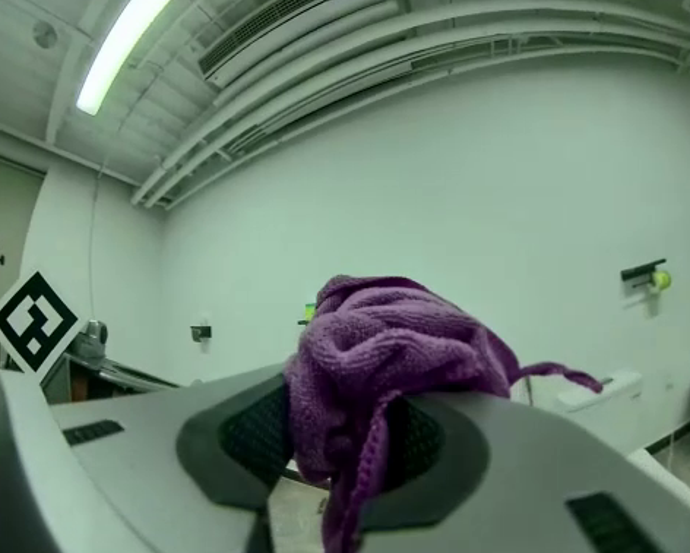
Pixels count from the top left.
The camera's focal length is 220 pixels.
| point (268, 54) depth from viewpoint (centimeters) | 98 |
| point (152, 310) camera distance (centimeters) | 205 |
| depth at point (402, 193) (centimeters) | 120 |
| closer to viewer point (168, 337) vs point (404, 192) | point (404, 192) |
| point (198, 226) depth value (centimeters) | 197 |
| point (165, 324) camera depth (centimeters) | 205 |
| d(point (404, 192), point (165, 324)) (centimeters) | 271 |
